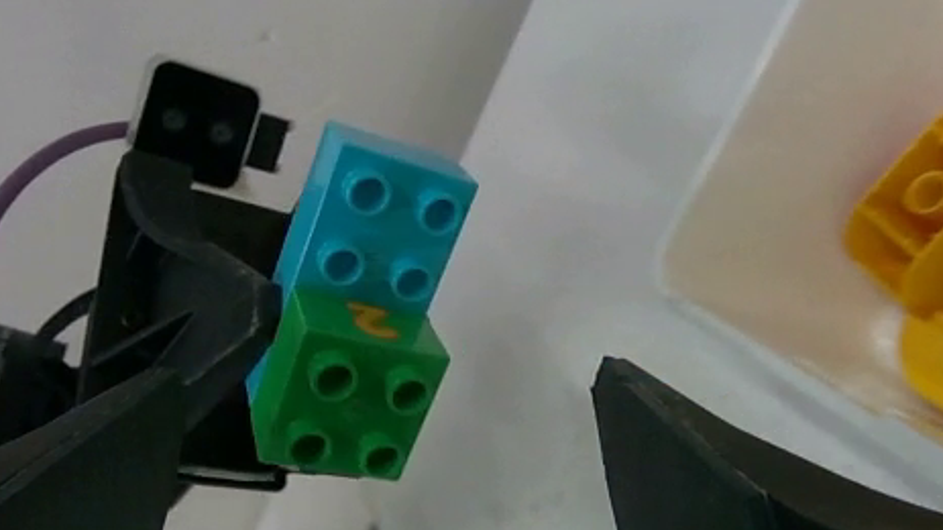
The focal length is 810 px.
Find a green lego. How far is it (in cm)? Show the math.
Position in the image: (353, 369)
Opposite edges: (327, 472), (369, 306)
Size in pixels = sqrt((369 - 327)^2 + (472 - 306)^2) = 171 px
Real size: about 3.5 cm
Depth = focal length * real size / size in pixels = 810 * 3.5 / 171 = 16.6 cm
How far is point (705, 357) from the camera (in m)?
0.344
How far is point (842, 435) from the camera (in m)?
0.277
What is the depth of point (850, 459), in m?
0.272
